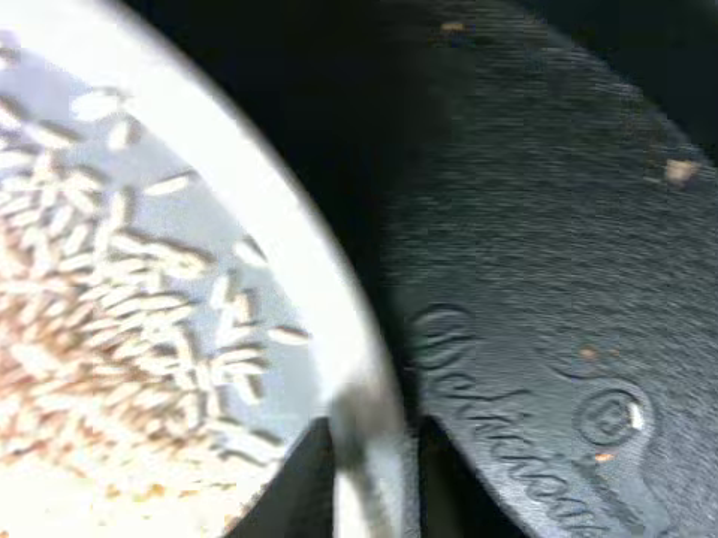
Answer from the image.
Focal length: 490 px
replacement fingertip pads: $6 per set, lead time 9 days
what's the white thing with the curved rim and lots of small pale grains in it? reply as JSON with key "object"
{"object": "bowl"}
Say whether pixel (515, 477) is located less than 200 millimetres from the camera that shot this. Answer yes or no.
yes
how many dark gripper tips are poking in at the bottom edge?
Two
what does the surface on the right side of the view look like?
It's a black, textured surface with a raised design and a few crumbs on it.
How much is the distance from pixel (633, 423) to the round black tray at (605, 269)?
35 millimetres
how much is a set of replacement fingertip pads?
A set of replacement fingertip pads costs $6.
